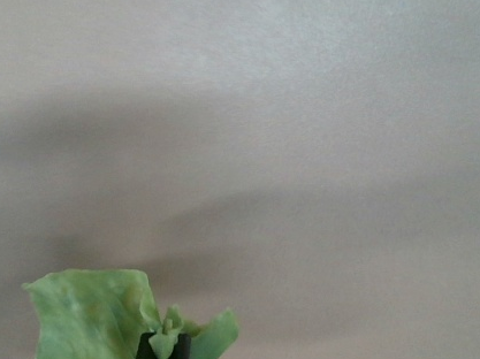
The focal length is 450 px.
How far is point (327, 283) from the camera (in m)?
0.275
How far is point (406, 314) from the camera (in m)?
0.282
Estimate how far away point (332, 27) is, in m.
0.236
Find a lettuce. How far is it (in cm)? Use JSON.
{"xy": [94, 334], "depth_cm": 17.2}
